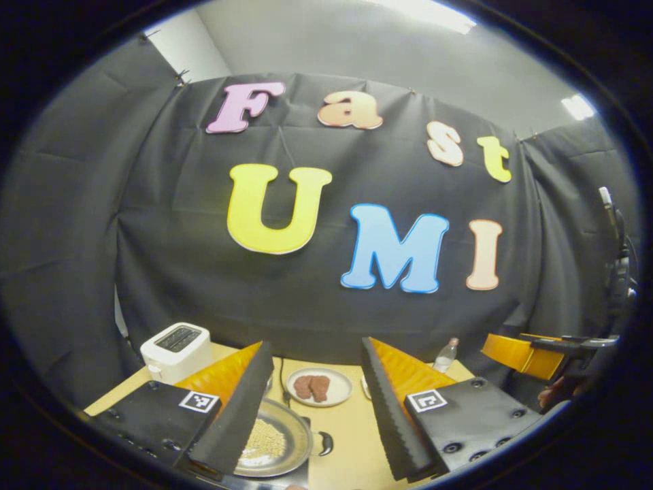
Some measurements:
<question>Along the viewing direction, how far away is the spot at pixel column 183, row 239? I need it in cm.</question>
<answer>60.3 centimetres.</answer>
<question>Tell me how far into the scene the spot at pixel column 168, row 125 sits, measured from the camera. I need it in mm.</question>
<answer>The camera is 572 millimetres from the spot at pixel column 168, row 125.</answer>
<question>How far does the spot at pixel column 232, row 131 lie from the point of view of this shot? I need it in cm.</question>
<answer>Around 63.3 centimetres.</answer>
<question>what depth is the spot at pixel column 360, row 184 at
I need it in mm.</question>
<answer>I'd say 665 millimetres.</answer>
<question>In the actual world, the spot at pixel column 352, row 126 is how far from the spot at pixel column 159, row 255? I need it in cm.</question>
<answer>roughly 86.8 centimetres</answer>
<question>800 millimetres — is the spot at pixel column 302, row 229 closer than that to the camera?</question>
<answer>Yes</answer>
